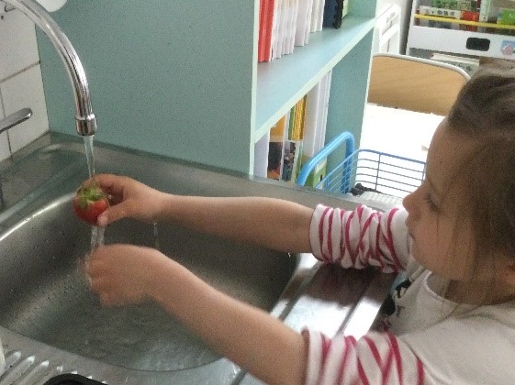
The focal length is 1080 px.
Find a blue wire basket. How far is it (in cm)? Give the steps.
Pixel: (362, 170)
Edges: (301, 167), (423, 175)
Size in the image = sqrt((423 - 301)**2 + (175 - 167)**2) = 122 px
Actual size ~ 23.4 cm
Depth = focal length * actual size / size in the image = 1080 * 23.4 / 122 = 207.1 cm
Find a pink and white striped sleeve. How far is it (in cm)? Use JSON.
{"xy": [375, 382], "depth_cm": 95.1}
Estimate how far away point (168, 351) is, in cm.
134.5
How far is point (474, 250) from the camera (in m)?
0.95
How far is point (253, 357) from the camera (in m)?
0.99
